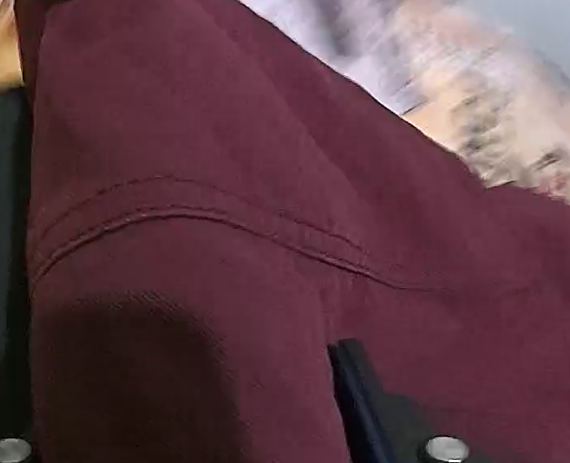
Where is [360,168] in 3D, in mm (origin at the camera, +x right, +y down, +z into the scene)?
(25, -20, 159)

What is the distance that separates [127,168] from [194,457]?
2.03 inches

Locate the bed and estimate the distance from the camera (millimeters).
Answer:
[471, 87], 472 millimeters

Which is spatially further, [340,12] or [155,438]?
[340,12]

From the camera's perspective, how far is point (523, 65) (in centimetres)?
52.5

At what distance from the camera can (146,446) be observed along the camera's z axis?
0.07m

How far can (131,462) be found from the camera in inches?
2.63

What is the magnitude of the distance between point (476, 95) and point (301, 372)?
0.46 metres

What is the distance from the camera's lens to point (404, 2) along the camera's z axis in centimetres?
47.0

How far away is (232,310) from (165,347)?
0.041ft

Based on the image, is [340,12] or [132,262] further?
[340,12]

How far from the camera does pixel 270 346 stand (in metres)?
0.08

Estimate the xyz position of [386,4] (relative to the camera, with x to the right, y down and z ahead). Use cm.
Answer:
(10.3, -21.9, 44.6)

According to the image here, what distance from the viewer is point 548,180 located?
0.54m

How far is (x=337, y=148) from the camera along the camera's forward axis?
15.6 cm

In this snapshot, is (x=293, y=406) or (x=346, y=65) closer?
(x=293, y=406)

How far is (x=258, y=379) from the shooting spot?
0.07 meters

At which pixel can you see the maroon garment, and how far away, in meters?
(227, 275), 0.082 meters
